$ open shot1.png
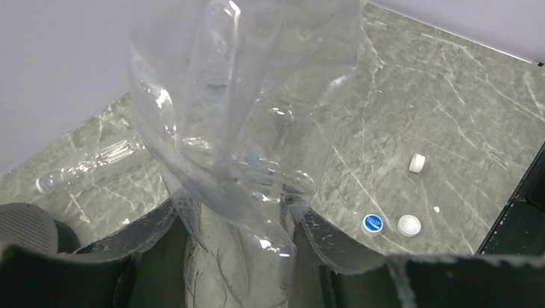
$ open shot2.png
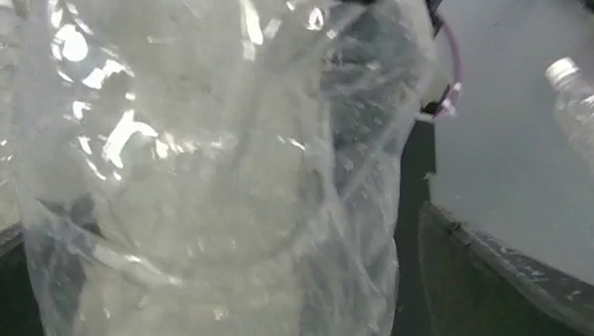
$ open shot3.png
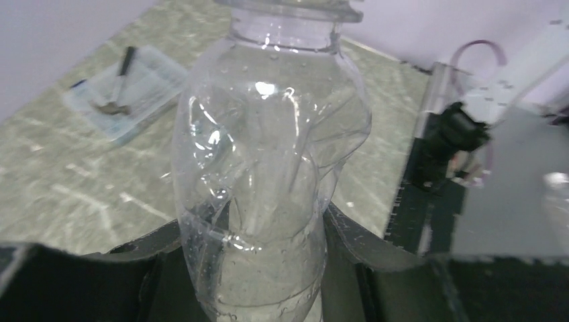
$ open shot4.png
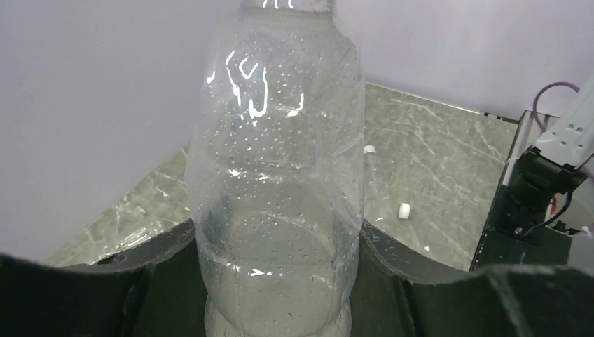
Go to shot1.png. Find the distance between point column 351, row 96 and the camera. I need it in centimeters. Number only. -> 66.1
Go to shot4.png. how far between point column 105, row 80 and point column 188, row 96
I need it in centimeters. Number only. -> 20.3
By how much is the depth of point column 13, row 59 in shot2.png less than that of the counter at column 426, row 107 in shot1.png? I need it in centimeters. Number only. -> 14.2
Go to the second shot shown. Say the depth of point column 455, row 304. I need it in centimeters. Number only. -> 12.3
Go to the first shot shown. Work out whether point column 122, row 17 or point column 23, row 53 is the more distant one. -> point column 122, row 17
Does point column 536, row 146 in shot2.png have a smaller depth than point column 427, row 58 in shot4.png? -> Yes
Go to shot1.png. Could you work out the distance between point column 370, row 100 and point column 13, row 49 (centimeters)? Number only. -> 64.7
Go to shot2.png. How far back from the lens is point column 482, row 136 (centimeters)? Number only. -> 63.6
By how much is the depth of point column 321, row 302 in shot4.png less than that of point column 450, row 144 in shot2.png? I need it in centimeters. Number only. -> 54.7
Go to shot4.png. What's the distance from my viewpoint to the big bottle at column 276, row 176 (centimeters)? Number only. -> 7.7
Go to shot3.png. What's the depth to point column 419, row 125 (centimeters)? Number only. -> 63.9
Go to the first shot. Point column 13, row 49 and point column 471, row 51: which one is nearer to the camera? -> point column 13, row 49
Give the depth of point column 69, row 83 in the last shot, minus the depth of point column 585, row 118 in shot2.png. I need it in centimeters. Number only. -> -9.9
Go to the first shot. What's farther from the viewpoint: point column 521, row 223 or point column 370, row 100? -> point column 370, row 100
